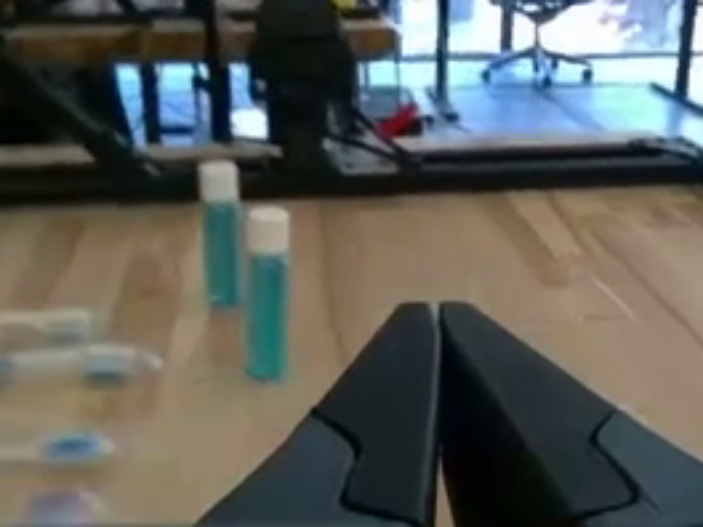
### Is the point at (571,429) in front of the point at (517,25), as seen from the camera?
yes

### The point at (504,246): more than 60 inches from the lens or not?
no

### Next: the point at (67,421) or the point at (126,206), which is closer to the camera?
the point at (67,421)

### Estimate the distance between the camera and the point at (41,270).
24.3 inches

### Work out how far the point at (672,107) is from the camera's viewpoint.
158.8 inches

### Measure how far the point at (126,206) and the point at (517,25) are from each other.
165.5 inches

